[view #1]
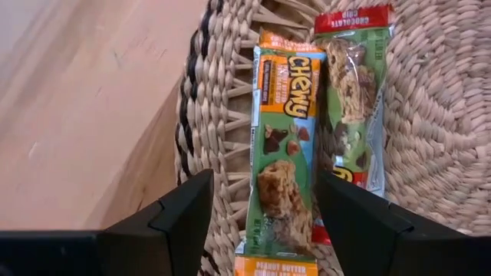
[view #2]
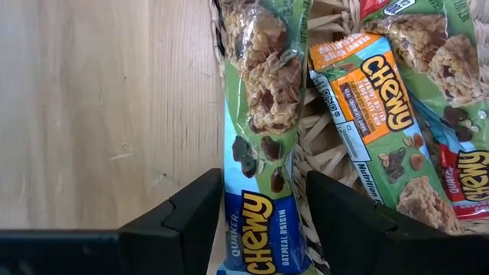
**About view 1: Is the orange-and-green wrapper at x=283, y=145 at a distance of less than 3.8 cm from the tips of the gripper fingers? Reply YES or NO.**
YES

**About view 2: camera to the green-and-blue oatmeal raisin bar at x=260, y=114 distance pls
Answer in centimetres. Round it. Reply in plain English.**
About 9 cm from the camera.

